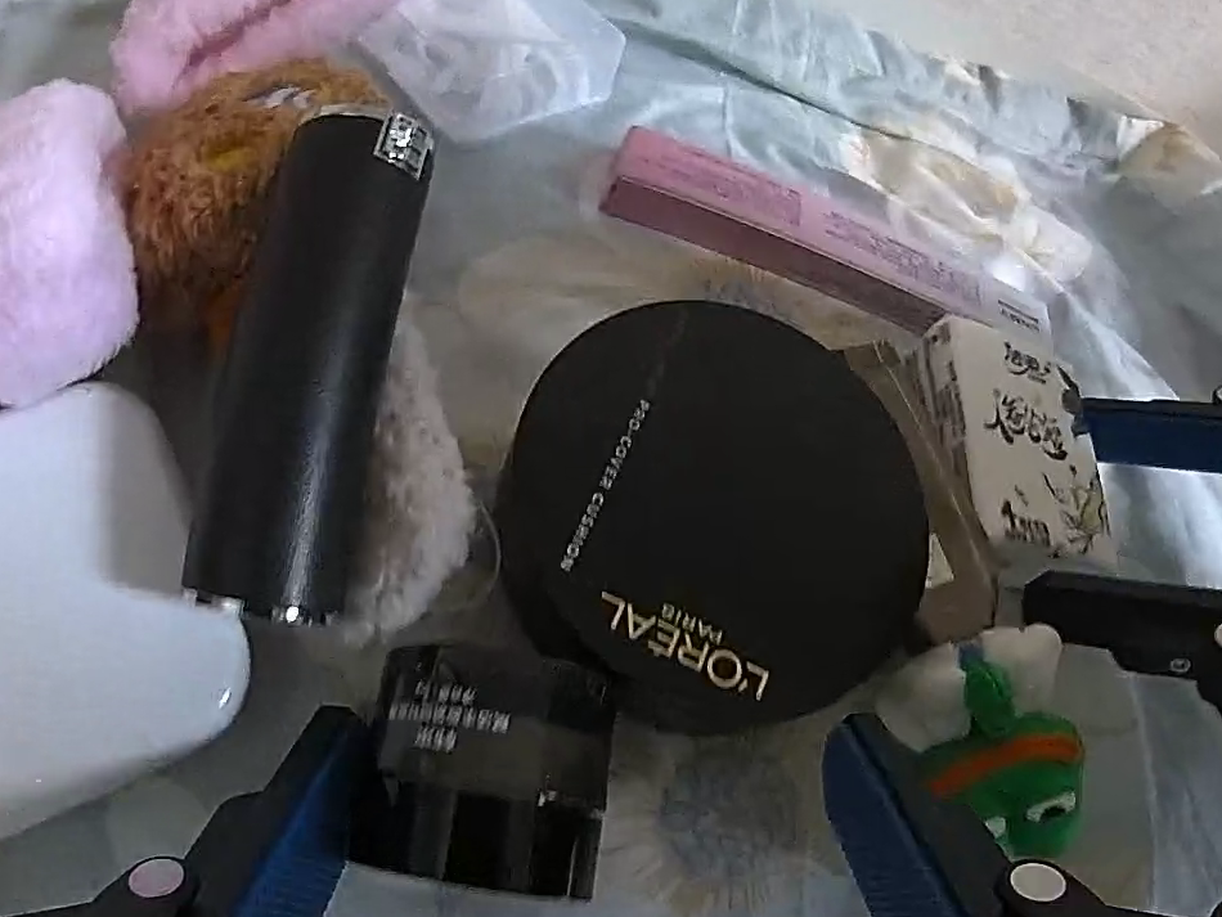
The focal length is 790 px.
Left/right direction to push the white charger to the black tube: right.
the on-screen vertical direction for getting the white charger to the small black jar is down
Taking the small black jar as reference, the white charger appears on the left side in the photo.
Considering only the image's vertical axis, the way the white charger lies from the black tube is down.
